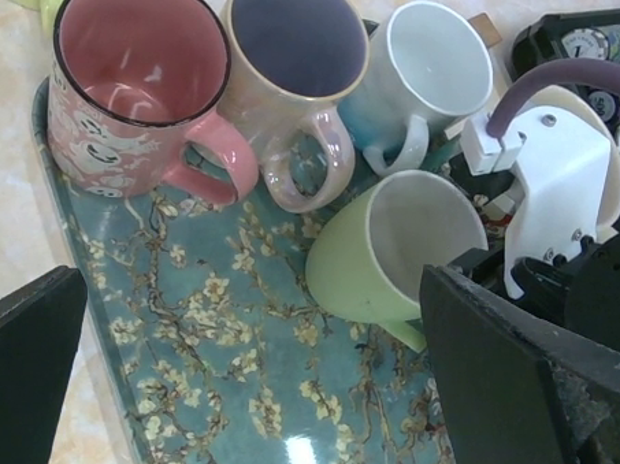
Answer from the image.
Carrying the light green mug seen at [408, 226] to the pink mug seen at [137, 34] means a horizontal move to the left in the frame.
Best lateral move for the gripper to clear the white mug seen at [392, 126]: left.
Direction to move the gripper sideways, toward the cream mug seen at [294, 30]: right.
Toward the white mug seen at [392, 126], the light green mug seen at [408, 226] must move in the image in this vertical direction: up.
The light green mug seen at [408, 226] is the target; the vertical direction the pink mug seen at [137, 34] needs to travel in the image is down.
